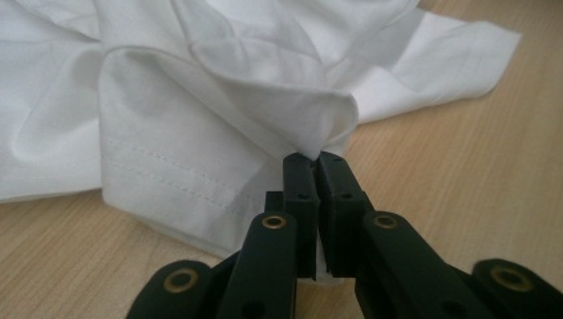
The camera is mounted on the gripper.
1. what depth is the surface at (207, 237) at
9.1 cm.
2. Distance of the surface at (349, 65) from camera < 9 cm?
No.
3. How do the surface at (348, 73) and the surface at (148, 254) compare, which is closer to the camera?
The surface at (148, 254).
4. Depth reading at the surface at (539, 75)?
15.7 cm.
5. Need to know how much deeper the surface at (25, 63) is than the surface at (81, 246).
2.1 cm.
